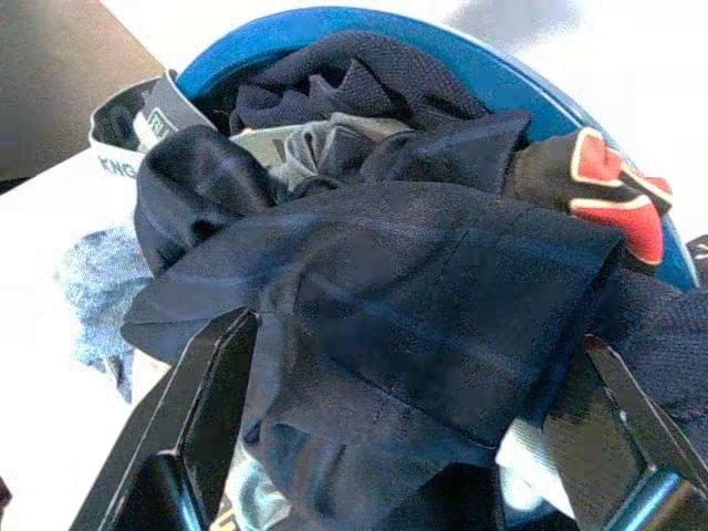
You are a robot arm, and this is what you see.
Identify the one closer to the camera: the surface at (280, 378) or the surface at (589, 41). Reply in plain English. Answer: The surface at (280, 378).
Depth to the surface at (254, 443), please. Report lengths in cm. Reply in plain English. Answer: About 14.2 cm from the camera.
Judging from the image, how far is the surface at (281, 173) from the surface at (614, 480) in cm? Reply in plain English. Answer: Looks like 12.0 cm.
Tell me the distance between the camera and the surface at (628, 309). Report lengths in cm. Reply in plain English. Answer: About 10.0 cm.
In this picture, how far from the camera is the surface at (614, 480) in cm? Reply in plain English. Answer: It's roughly 7.5 cm from the lens.
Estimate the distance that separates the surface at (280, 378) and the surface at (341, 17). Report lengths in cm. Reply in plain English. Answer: I get 11.2 cm.
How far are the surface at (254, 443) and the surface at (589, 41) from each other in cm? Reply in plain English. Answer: roughly 35.0 cm
